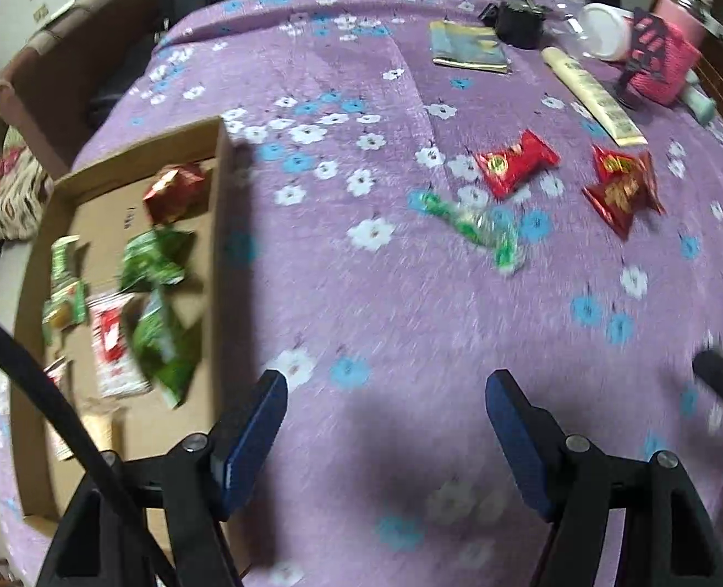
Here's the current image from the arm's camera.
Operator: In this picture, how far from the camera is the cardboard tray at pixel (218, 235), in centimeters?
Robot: Close to 19.0 centimeters.
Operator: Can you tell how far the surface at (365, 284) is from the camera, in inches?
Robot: 7.6 inches.
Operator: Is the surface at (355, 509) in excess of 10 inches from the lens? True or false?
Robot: False
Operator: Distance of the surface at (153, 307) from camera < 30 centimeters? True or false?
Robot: True
